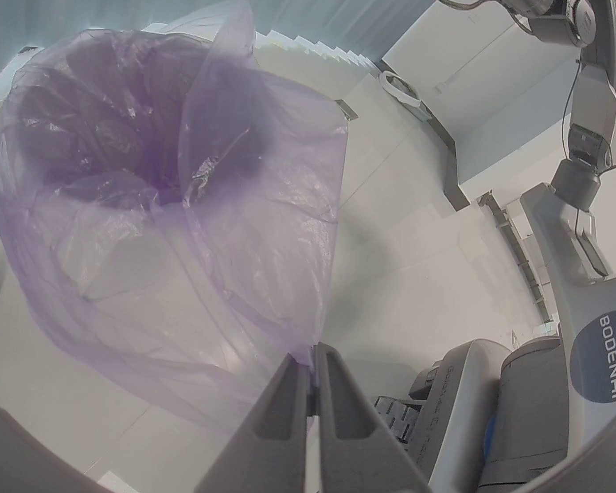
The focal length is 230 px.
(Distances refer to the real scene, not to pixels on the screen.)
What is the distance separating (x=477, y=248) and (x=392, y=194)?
73.0 cm

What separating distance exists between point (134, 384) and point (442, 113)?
7.571 feet

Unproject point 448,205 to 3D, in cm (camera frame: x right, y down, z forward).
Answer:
(70.9, -19.9, 103.7)

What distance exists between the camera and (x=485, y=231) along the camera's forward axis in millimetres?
1293

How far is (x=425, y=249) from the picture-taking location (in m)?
0.730

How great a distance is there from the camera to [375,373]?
0.436m

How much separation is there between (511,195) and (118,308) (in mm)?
2394

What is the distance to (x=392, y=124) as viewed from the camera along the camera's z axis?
1083 mm

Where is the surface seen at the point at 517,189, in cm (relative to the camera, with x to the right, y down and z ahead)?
(174.8, -44.8, 145.5)

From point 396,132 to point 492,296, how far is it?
3.211 ft

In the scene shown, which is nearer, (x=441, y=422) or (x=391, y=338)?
(x=441, y=422)

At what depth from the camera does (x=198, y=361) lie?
24.8 cm

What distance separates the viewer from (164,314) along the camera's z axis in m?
0.242

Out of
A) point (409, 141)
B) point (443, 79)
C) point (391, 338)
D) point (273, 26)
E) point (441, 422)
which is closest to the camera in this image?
point (441, 422)

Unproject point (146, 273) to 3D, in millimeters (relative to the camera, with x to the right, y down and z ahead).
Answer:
(-197, 35, 246)

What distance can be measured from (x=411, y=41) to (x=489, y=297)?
1.929 metres

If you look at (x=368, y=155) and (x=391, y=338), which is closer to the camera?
(x=391, y=338)

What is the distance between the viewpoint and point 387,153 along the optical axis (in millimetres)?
875

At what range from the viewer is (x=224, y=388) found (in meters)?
0.255

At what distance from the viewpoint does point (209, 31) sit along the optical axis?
58.0 centimetres

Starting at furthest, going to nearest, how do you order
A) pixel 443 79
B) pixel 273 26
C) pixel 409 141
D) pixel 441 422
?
pixel 443 79 > pixel 409 141 > pixel 273 26 > pixel 441 422

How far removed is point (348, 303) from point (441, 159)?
4.582 feet

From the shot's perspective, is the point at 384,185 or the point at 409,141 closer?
the point at 384,185
